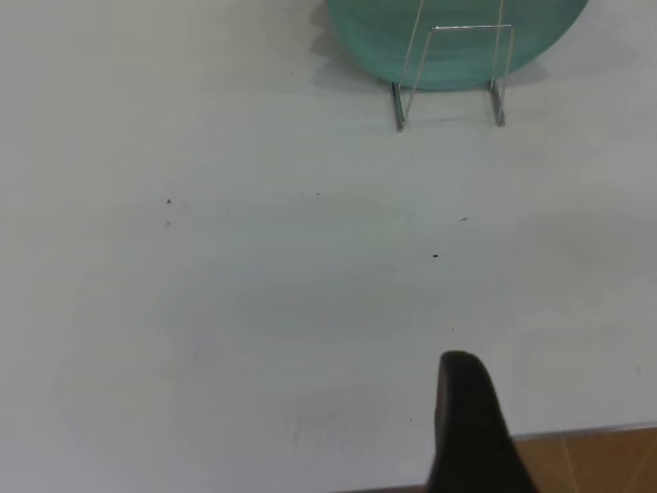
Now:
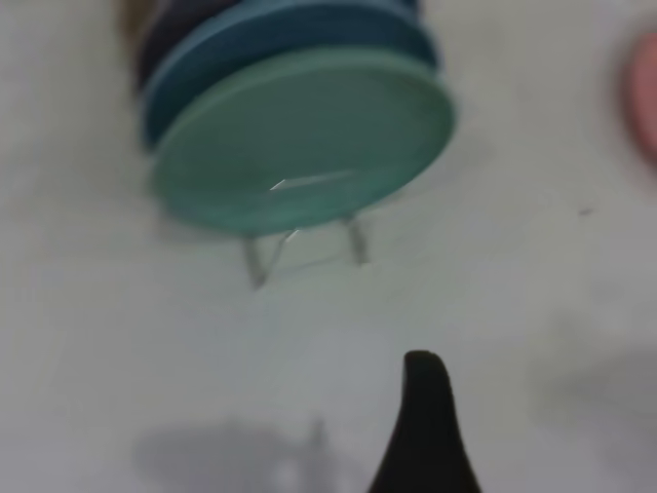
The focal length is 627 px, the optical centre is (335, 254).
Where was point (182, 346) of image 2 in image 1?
[322, 164]
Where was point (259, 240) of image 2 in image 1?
[404, 96]
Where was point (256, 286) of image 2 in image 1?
[396, 129]
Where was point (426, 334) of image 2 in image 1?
[554, 192]
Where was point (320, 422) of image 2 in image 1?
[437, 245]
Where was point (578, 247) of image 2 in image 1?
out of view
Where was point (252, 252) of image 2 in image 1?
[396, 104]
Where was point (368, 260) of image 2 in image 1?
[503, 124]
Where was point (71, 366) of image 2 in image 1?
[228, 162]
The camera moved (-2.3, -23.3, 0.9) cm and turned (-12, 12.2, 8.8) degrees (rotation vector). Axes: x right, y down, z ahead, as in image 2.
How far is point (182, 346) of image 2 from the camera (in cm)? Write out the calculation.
In image 1: (322, 164)
Lens distortion: small
Corrected for the turn = (322, 164) rotated by (12, -12.2, -8.8) degrees = (156, 33)
Shift in y = 33 - 346 = -313 px
Pixels from centre = 33 - 254 = -221 px
Depth = (focal length * move down - pixels from centre * move ahead) / shift = (627 * (-23.3) - (-221) * 0.9) / (-313) = (-14609.1 - (-198.9)) / (-313) = -14410.2 / (-313) = 46.0 cm
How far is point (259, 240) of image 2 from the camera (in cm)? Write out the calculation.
In image 1: (404, 96)
Lens distortion: small
Corrected for the turn = (404, 96) rotated by (12, -12.2, -8.8) degrees = (232, -54)
Shift in y = -54 - 240 = -294 px
Pixels from centre = -54 - 254 = -308 px
Depth = (focal length * move down - pixels from centre * move ahead) / shift = (627 * (-23.3) - (-308) * 0.9) / (-294) = (-14609.1 - (-277.2)) / (-294) = -14331.9 / (-294) = 48.7 cm
